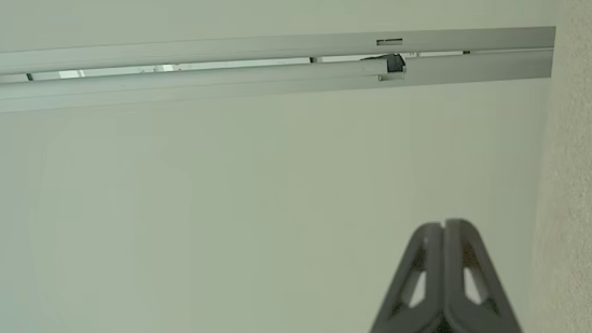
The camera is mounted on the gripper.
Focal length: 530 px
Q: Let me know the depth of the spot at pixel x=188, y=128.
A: I'd say 819 millimetres.
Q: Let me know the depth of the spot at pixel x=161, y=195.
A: I'd say 873 millimetres.
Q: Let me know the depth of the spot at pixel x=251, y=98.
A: I'd say 784 millimetres.
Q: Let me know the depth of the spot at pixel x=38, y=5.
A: I'd say 778 millimetres.
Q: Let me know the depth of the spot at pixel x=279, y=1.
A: I'd say 728 millimetres.
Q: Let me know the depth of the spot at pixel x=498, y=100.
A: I'd say 738 millimetres.
